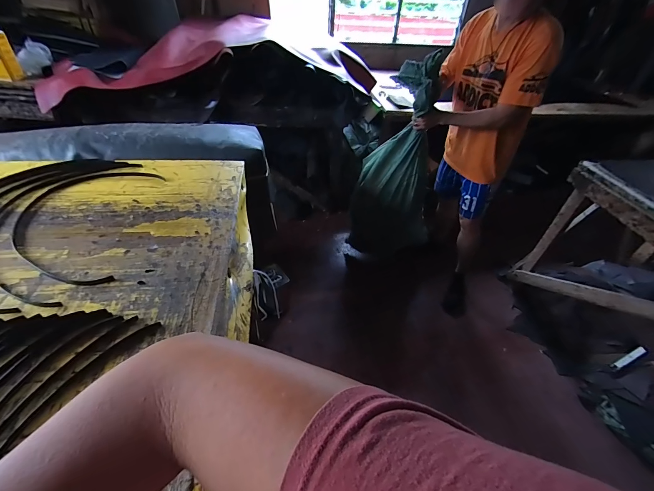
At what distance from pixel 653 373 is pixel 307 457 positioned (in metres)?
2.071

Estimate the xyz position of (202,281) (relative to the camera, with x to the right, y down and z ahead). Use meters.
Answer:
(-0.296, 0.086, 0.710)

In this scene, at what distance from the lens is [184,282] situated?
27.71 inches

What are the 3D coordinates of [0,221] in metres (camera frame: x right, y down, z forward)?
(-0.895, -0.067, 0.819)

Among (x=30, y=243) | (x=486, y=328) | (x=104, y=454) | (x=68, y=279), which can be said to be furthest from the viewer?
(x=486, y=328)

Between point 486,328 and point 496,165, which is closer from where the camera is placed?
point 496,165

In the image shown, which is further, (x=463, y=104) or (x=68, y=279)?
(x=463, y=104)

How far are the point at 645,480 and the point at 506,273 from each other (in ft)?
3.553

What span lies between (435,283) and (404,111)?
3.994 ft

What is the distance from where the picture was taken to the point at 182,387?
0.529 ft

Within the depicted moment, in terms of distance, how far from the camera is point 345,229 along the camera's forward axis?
8.183 ft

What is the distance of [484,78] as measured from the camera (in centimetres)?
130.8

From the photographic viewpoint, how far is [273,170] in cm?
221.2

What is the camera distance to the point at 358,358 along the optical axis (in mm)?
1796

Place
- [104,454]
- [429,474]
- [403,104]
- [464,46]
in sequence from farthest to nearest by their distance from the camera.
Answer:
[403,104]
[464,46]
[104,454]
[429,474]

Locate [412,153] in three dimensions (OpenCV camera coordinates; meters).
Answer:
(0.424, -0.453, 1.477)

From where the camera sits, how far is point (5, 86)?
5.994 ft

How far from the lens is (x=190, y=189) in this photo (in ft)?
3.225

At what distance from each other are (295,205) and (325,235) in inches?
13.27

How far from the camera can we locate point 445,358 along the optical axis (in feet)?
5.091

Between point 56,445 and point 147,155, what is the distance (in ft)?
3.997

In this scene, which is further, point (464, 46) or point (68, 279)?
point (464, 46)

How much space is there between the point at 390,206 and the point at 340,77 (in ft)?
3.036
